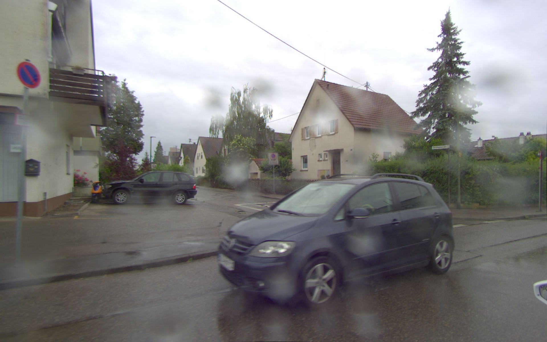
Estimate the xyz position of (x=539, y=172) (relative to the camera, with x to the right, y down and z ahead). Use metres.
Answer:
(16.74, -0.01, 17.78)

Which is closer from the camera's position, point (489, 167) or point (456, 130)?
point (489, 167)

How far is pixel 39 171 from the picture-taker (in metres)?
8.98

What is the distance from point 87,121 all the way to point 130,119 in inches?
783

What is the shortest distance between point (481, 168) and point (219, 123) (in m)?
27.3

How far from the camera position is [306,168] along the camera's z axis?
88.1 feet

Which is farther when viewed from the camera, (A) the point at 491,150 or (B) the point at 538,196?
(A) the point at 491,150

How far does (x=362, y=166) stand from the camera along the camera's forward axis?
51.3 ft

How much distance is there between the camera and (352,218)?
3.73 m

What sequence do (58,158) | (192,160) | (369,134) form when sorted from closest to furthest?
(58,158)
(369,134)
(192,160)

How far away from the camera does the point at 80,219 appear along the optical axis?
8282mm

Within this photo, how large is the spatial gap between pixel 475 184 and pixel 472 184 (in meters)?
0.20

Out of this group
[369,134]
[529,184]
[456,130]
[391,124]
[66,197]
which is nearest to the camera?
[66,197]

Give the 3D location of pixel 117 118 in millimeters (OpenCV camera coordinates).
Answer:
(-16200, -5347, 28726)

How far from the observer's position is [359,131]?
22.4 meters

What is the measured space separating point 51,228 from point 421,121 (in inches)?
694

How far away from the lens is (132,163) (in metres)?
17.6

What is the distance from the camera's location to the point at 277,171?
26.9 metres

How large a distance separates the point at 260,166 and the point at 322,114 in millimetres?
7585

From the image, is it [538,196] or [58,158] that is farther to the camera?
[538,196]

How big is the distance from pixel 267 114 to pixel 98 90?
2783 cm

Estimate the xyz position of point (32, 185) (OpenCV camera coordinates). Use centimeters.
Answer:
(-741, 35, 854)

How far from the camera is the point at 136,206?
12.1 m
